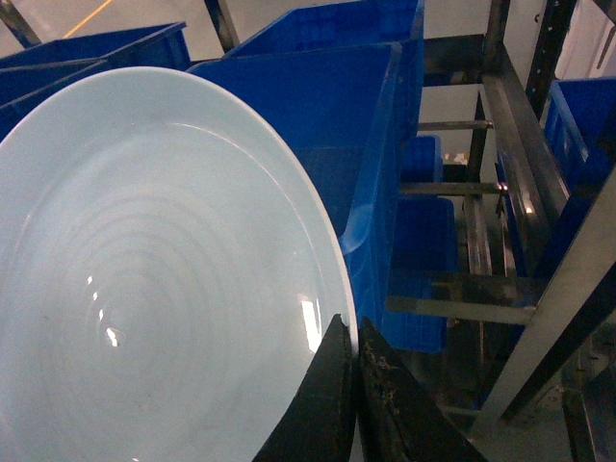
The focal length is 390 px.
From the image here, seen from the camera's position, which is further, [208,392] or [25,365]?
[25,365]

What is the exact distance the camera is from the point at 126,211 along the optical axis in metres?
0.141

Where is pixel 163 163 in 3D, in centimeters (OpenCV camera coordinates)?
(-5.4, -2.7, 13.6)

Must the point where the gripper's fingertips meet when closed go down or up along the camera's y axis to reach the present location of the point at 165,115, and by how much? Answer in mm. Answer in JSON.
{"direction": "up", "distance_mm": 65}

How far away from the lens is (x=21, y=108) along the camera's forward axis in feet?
2.068

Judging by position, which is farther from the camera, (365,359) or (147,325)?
(147,325)

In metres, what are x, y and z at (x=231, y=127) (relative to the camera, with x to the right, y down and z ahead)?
(-0.025, -0.034, 0.116)

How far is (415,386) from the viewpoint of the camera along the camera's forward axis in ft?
0.241

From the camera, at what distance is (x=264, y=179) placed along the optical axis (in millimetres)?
117

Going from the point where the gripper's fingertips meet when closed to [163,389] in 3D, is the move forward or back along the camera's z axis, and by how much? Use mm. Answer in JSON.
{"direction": "forward", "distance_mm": 24}

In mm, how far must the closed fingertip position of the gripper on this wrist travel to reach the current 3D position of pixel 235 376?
42

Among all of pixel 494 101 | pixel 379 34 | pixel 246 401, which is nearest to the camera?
pixel 246 401

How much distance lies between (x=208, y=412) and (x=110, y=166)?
9.5 centimetres

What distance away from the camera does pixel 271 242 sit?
0.117 meters

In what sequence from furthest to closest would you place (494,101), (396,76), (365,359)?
(494,101) > (396,76) > (365,359)

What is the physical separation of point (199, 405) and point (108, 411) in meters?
0.038

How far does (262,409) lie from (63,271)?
0.322 feet

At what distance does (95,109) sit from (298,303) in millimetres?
99

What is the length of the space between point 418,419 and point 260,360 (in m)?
0.060

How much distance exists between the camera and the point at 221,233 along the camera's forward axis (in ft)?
0.412

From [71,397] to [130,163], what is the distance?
8.7cm

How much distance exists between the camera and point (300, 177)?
0.096m

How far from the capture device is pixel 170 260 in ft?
0.430

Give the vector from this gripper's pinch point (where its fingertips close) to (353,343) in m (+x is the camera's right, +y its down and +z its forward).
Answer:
(0.000, 0.001, -0.014)

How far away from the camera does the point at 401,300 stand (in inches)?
17.40

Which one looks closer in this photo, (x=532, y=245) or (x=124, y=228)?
(x=124, y=228)

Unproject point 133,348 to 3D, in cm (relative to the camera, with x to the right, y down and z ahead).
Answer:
(-6.3, 3.8, 13.3)
